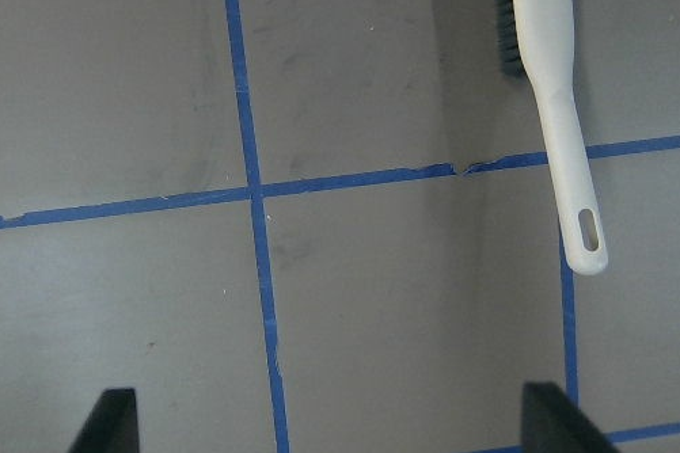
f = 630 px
How long is the brush handle at <585, 248> at its longest point?
a: 0.180 m
b: 0.083 m
c: 0.122 m
c
Estimate depth: the brush handle at <585, 248>.
a: 0.841 m
b: 0.199 m
c: 1.731 m
d: 0.409 m
d
